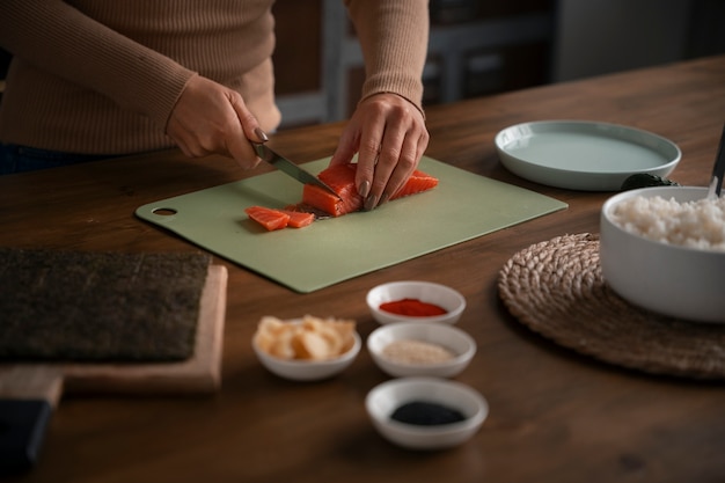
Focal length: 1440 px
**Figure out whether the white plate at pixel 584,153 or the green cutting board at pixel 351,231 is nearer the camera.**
the green cutting board

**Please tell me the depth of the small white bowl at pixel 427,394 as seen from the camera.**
1.13 m

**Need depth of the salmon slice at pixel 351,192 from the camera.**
1.50 m

